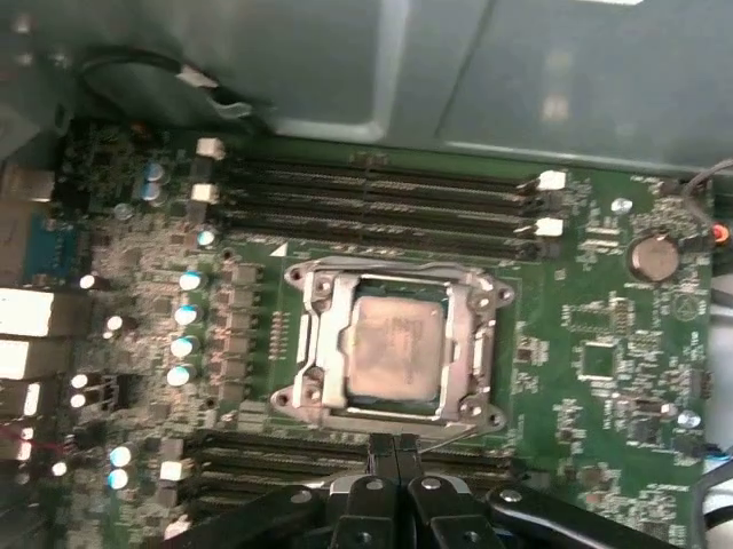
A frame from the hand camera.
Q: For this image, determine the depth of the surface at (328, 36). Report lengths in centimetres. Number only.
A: 14.0
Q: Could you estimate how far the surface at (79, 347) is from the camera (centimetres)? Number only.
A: 20.0
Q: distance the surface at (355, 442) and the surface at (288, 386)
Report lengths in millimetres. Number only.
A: 38
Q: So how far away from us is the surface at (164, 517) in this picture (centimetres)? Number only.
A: 19.5
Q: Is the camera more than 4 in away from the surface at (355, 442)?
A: Yep
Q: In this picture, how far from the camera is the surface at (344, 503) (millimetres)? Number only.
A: 107
